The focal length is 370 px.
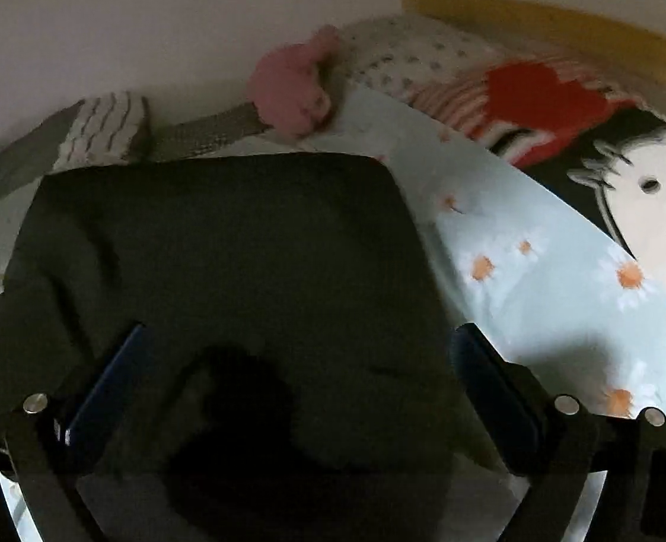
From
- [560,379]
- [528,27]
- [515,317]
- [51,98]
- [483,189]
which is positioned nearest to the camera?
[560,379]

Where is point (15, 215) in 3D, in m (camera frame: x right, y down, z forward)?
(-0.645, -0.092, 0.524)

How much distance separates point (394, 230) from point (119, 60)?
3.325 feet

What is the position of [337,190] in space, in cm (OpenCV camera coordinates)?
(0.3, -6.0, 26.7)

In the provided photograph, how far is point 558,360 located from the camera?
226 mm

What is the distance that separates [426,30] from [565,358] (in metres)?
0.677

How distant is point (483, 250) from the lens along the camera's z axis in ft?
1.091

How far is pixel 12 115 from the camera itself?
2.490 feet

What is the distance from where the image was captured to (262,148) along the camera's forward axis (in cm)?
70.3

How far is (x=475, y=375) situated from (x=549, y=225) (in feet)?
0.801

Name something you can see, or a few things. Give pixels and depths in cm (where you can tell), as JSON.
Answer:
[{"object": "bed", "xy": [529, 270], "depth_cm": 28.1}, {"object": "dark garment", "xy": [232, 270]}, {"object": "pink toy", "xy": [295, 92], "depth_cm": 64.1}]

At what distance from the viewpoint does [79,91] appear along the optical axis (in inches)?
31.51

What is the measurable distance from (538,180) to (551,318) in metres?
0.144

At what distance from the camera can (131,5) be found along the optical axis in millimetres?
679

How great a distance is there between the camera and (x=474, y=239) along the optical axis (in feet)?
1.132

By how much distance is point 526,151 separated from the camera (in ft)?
1.102

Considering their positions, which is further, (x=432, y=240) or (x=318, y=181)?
(x=432, y=240)

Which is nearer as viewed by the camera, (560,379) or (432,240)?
(560,379)
